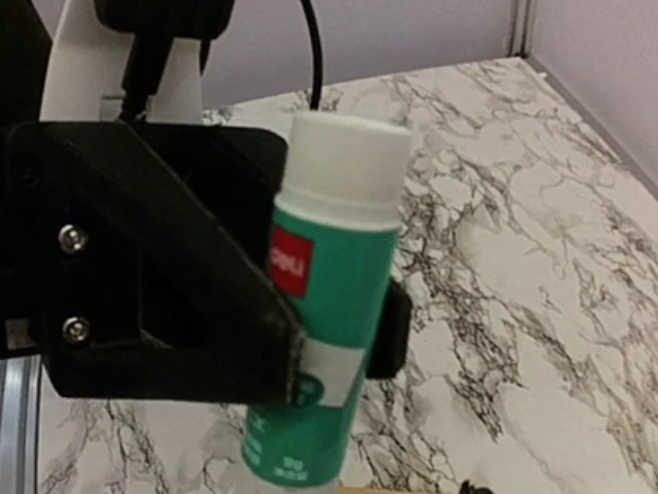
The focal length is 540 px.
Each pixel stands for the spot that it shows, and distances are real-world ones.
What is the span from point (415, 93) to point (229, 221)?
655mm

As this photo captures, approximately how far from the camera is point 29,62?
0.172 metres

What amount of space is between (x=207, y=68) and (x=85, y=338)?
2.292 feet

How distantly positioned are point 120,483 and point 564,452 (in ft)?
1.181

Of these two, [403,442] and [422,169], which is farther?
[422,169]

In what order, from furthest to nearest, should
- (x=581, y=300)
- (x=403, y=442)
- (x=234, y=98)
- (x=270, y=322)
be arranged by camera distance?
1. (x=234, y=98)
2. (x=581, y=300)
3. (x=403, y=442)
4. (x=270, y=322)

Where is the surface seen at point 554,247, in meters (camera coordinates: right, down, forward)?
(0.237, -0.001, 0.540)

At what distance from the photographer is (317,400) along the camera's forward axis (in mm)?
83

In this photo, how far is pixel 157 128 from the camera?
13.2cm

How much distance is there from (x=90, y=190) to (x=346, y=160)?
5.6 centimetres

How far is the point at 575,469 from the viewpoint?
0.382 meters

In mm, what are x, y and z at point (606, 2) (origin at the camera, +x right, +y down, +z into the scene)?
(373, -324, 614)

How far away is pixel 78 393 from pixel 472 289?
439 millimetres

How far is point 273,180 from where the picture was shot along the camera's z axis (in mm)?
122

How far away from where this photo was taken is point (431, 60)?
0.852m

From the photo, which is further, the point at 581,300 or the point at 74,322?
the point at 581,300

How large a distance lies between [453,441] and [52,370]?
14.08 inches

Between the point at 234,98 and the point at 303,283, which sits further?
the point at 234,98

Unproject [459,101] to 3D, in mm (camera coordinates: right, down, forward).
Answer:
(183, -201, 727)

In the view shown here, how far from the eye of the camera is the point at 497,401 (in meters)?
0.428

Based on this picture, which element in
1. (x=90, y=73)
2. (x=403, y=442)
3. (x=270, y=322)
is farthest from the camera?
(x=403, y=442)

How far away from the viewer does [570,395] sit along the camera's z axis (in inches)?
16.75

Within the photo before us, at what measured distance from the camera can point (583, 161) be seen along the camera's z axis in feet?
2.062
